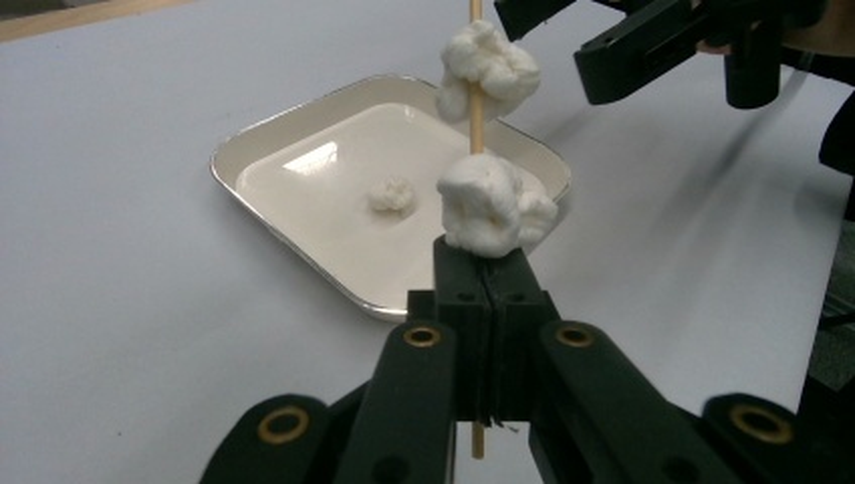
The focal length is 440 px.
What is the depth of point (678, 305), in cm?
20.8
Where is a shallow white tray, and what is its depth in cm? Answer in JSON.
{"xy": [301, 166], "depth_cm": 24.6}
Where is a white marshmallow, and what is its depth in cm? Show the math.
Position in the image: (501, 214)
Edge pixels: (491, 156), (504, 255)
Size in the image = √((504 − 491)² + (255 − 156)²) = 100 px
Physical size ≈ 2.1 cm
Distance from the camera = focal length × physical size ÷ size in the image = 440 × 2.1 ÷ 100 = 9.2 cm
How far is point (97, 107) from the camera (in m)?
0.27
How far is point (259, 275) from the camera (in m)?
0.20
